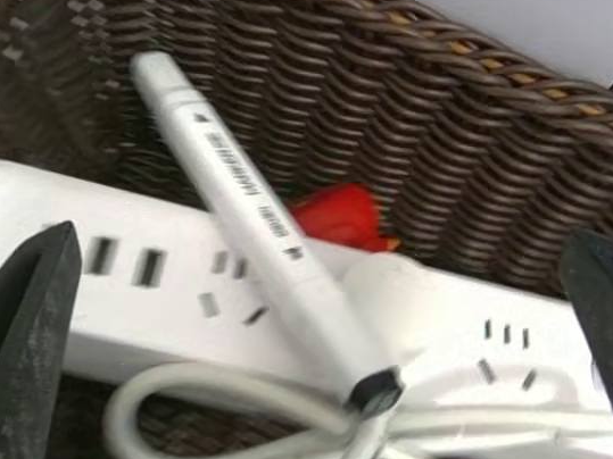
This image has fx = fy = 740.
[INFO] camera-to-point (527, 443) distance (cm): 21.2
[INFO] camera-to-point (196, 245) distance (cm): 21.4
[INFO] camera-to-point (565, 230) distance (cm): 26.1
